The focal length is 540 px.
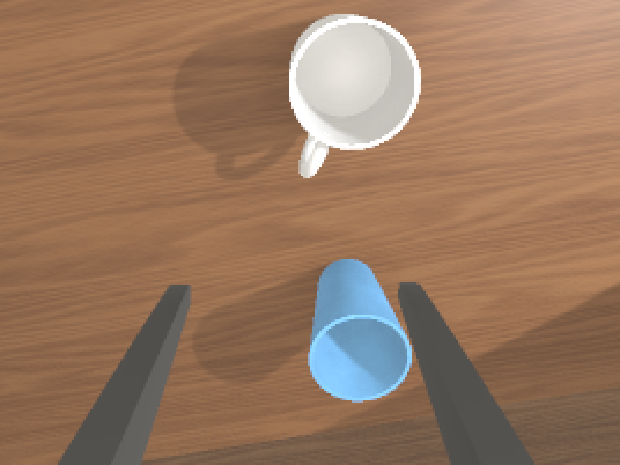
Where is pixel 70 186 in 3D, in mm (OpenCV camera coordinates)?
(-201, -40, 451)

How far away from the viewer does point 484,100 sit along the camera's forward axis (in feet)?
1.411

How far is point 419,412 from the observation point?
1.819 ft

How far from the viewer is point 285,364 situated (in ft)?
1.732

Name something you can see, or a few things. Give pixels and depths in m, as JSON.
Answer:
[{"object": "mug", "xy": [350, 86], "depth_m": 0.419}, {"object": "cup", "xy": [362, 343], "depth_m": 0.459}]

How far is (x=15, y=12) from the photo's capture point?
39.4cm

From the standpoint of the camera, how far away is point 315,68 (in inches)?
16.23

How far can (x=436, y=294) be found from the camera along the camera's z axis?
501mm

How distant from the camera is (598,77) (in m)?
0.425

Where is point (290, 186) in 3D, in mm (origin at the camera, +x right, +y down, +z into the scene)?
(-17, -40, 455)

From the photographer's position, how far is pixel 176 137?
0.436m
